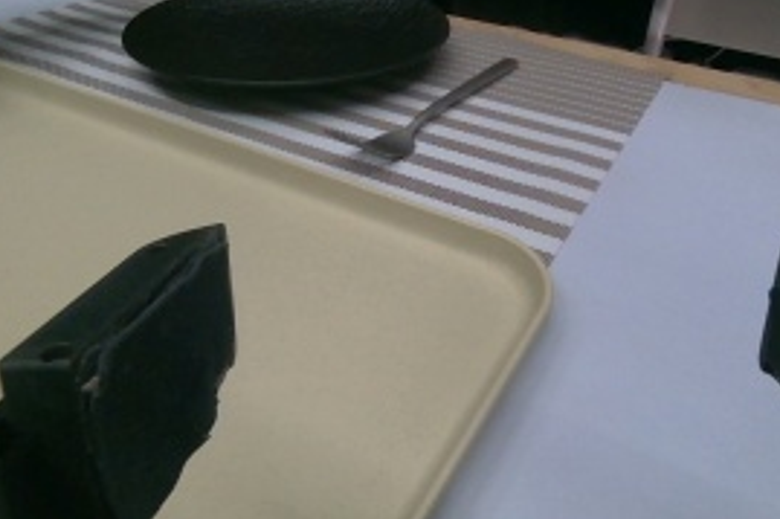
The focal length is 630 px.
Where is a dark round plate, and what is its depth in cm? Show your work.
Position in the image: (265, 30)
Endpoints: (123, 33), (447, 33)
Apparent size = 447 − 123 = 324 px
Physical size ≈ 20.5 cm
Distance from the camera = focal length × physical size / apparent size = 630 × 20.5 / 324 = 39.9 cm
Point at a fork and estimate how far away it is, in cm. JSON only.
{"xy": [395, 146], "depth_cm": 32.7}
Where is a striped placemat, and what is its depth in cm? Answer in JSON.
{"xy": [508, 163], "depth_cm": 32.0}
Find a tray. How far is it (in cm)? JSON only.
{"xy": [7, 178], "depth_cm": 28.8}
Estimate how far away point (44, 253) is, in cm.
24.6
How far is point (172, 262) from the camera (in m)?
0.081
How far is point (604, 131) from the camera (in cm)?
35.3
